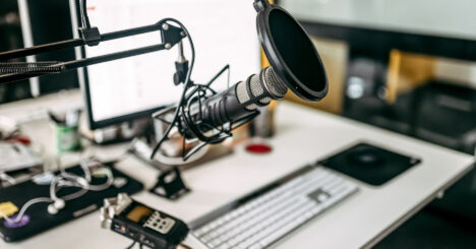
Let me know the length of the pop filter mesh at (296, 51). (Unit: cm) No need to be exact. 15 centimeters
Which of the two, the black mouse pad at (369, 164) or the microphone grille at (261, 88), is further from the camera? the black mouse pad
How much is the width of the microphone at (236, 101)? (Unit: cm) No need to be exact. 6 centimeters
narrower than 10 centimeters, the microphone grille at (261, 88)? yep
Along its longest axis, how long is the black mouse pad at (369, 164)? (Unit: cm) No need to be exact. 23 centimeters
